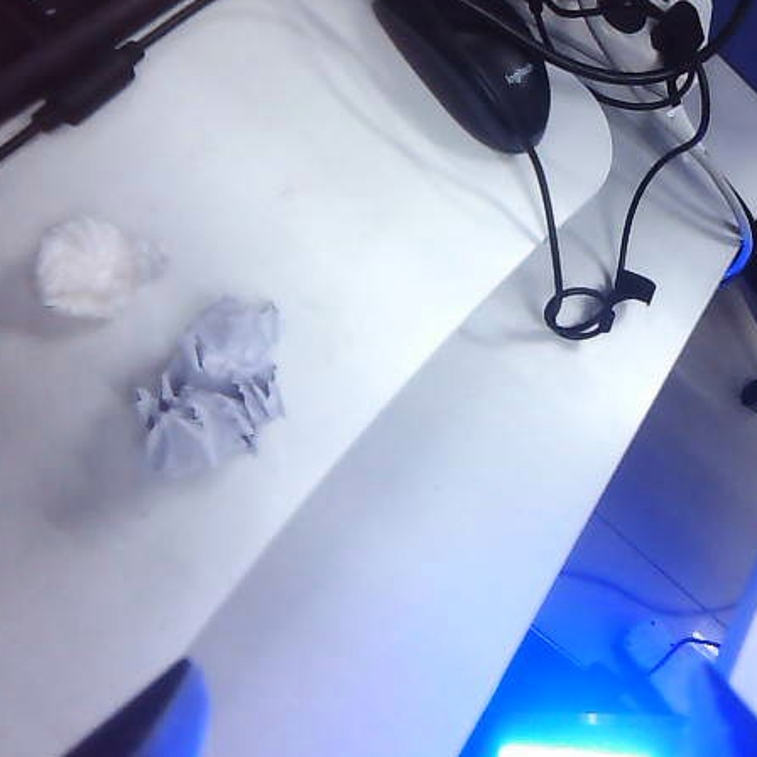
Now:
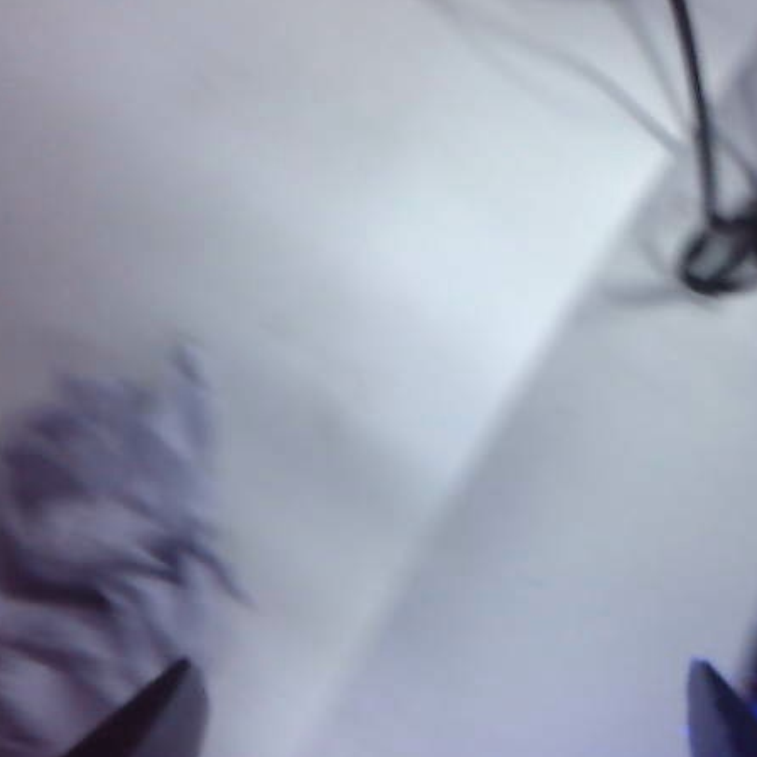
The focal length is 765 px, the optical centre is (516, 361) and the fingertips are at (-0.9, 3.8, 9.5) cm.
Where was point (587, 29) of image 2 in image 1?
[494, 180]
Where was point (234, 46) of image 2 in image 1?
[302, 169]
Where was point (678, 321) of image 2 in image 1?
[547, 353]
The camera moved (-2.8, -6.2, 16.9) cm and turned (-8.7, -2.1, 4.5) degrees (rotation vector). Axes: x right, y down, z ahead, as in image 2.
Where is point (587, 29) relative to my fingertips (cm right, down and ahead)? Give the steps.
Match in image 1: (494, 180)
Lens distortion: small
Without the rotation = (494, 180) rotated by (8.7, 2.1, -4.5) degrees = (502, 53)
Parallax in x = 502 - 587 = -85 px
Pixels from centre = 502 - 516 = -14 px
Depth = (focal length * move right - pixels from centre * move ahead) / parallax = (765 * (-2.8) - (-14) * 16.9) / (-85) = (-2142 - (-236.6)) / (-85) = -1905.4 / (-85) = 22.4 cm
Right of the camera = (x - centre x) * depth / focal length = (587 - 516) * 22.4 / 765 = 2.1 cm
Down from the camera = (y - centre y) * depth / focal length = (29 - 361) * 22.4 / 765 = -9.7 cm
Offset = (right, down, depth) - fingertips = (2.1, -9.7, 22.4) - (-0.9, 3.8, 9.5) = (3.0, -13.5, 12.9) cm
Would closing now pinch that exact spot? no
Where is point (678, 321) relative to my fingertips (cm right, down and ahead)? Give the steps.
Match in image 1: (547, 353)
Lens distortion: small
Without the rotation = (547, 353) rotated by (8.7, 2.1, -4.5) degrees = (570, 232)
Parallax in x = 570 - 678 = -108 px
Pixels from centre = 570 - 516 = 54 px
Depth = (focal length * move right - pixels from centre * move ahead) / parallax = (765 * (-2.8) - 54 * 16.9) / (-108) = (-2142 - 912.6) / (-108) = -3054.6 / (-108) = 28.3 cm
Right of the camera = (x - centre x) * depth / focal length = (678 - 516) * 28.3 / 765 = 6.0 cm
Down from the camera = (y - centre y) * depth / focal length = (321 - 361) * 28.3 / 765 = -1.5 cm
Offset = (right, down, depth) - fingertips = (6.0, -1.5, 28.3) - (-0.9, 3.8, 9.5) = (6.9, -5.3, 18.8) cm
Would closing now pinch that exact spot? no
